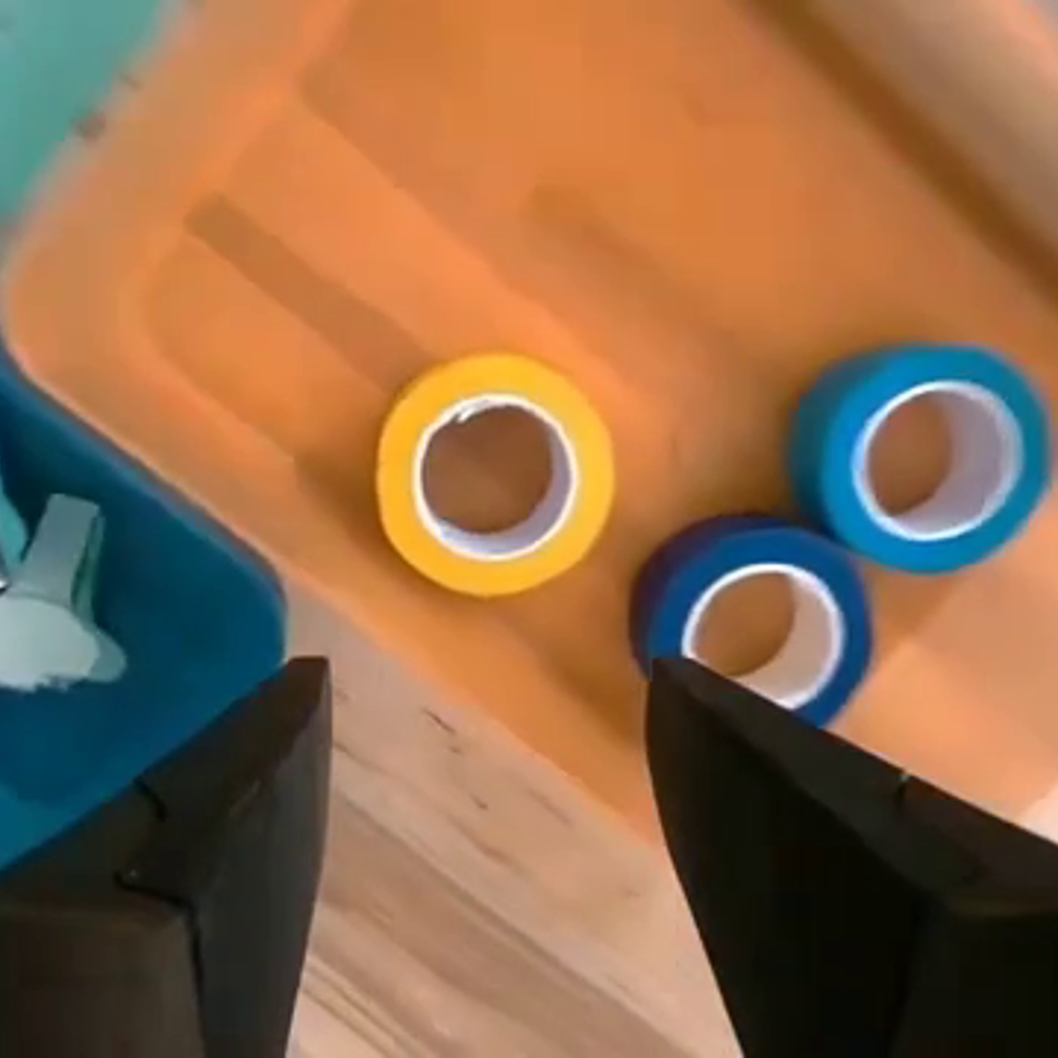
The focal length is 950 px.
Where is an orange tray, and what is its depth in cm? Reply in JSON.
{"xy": [398, 186], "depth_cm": 25.1}
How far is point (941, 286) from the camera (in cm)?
26.0
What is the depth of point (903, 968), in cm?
6.0
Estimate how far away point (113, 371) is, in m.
0.258
